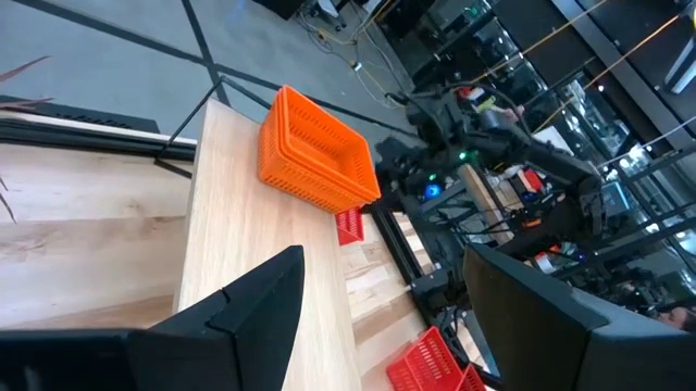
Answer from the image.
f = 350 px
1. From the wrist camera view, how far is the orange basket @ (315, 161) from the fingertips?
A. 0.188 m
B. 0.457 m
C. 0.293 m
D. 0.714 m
C
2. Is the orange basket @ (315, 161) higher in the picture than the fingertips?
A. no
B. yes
B
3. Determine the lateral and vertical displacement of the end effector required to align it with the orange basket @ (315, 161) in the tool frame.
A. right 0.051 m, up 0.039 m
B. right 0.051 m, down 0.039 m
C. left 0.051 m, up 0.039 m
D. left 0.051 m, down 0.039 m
D
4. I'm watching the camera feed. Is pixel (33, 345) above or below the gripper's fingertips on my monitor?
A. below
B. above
A
